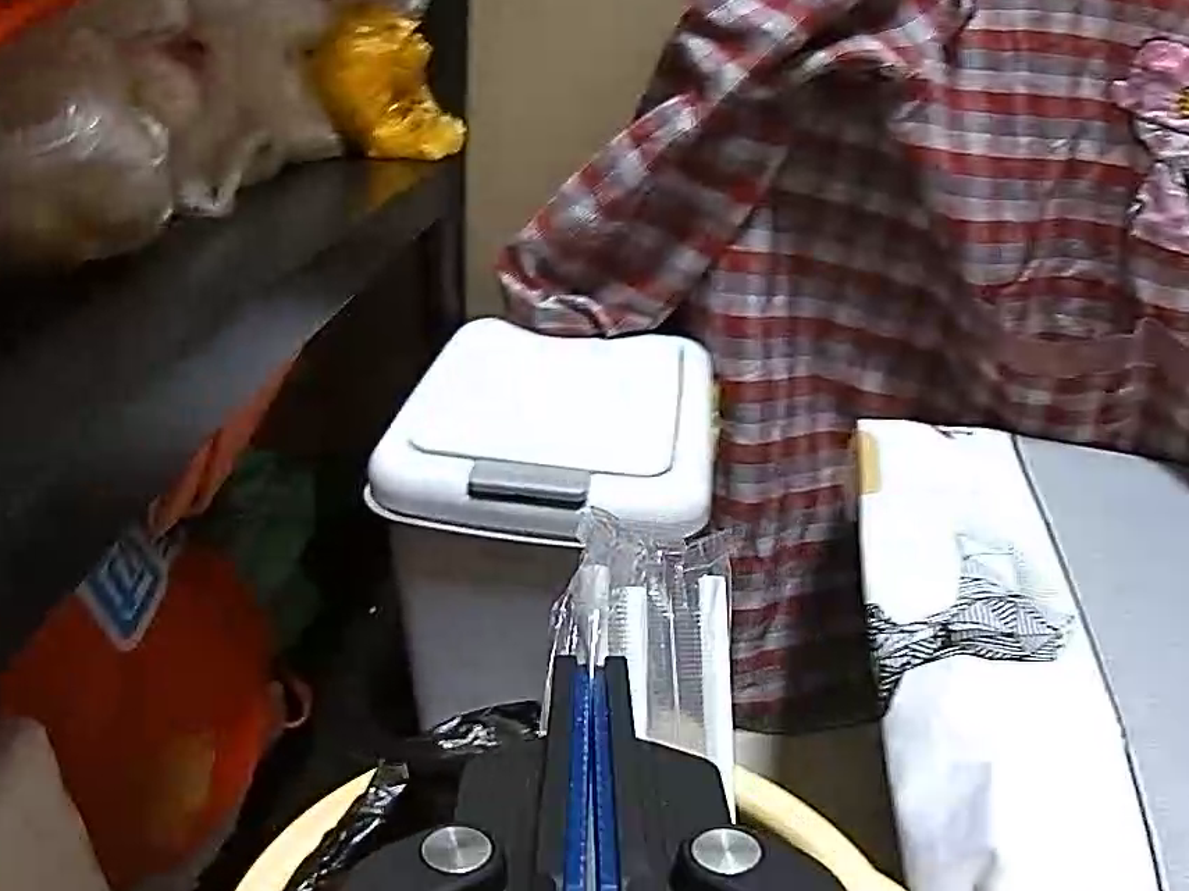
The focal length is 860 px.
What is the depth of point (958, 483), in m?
0.53
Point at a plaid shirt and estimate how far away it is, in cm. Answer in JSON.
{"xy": [1004, 128], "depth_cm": 52.6}
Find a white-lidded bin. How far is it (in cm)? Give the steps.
Position in the image: (524, 430)
Endpoints: (391, 538), (713, 460)
Apparent span = sqrt((713 - 391)^2 + (538 - 460)^2) = 331 px
Actual span: about 19.1 cm
Depth = focal length * actual span / apparent span = 860 * 19.1 / 331 = 49.6 cm
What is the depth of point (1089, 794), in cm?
31.6
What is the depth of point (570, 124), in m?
0.59
